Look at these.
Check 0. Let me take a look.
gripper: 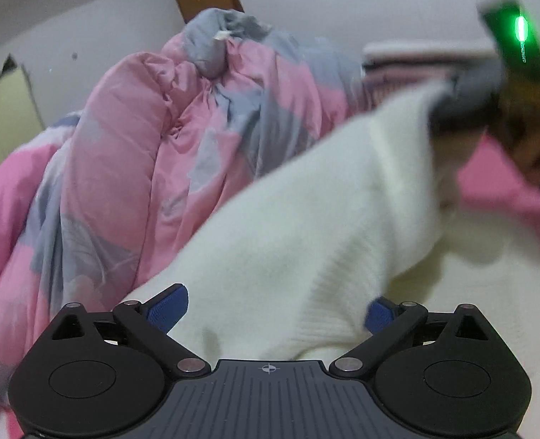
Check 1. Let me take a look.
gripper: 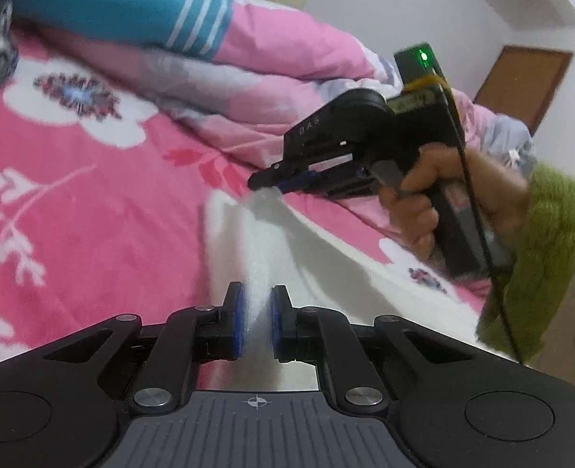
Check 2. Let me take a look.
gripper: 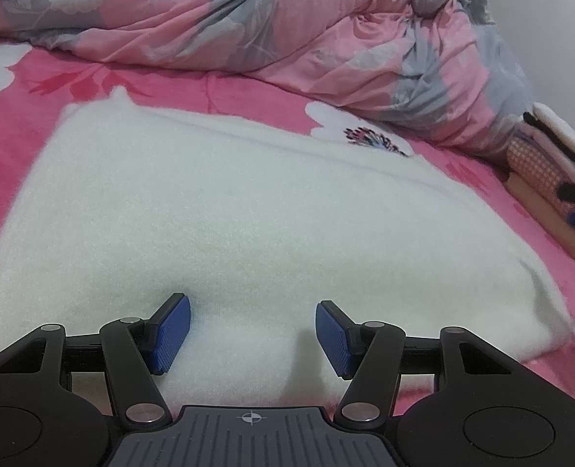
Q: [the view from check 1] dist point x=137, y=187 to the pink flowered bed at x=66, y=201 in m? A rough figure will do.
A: 0.08 m
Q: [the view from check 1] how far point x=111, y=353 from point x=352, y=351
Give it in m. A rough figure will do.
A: 0.06 m
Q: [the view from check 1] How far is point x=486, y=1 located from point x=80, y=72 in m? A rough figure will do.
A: 3.14 m
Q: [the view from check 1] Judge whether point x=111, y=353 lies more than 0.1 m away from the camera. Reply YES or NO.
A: NO
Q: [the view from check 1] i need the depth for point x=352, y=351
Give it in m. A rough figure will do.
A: 0.08 m
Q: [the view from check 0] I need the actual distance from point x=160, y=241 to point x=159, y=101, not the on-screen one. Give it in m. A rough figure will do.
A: 0.25 m
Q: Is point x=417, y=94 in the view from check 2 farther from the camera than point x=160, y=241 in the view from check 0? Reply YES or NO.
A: YES
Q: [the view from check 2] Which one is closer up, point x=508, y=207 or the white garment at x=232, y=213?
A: The white garment at x=232, y=213
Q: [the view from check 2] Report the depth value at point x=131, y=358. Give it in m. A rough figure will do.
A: 0.08 m
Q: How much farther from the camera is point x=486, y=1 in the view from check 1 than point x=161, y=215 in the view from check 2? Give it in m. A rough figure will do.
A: 2.01 m
